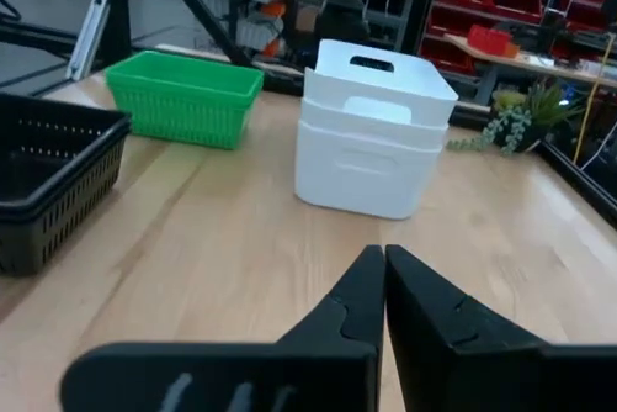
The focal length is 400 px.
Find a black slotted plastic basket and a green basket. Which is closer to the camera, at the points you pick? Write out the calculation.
Black slotted plastic basket: pixel (35, 147), depth ≈ 33.8 cm
Green basket: pixel (187, 96), depth ≈ 41.0 cm
Compare the depths: 33.8 < 41.0
Closer to the camera: black slotted plastic basket
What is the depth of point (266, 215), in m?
0.359
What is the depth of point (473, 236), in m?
0.395
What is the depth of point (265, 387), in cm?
3.6
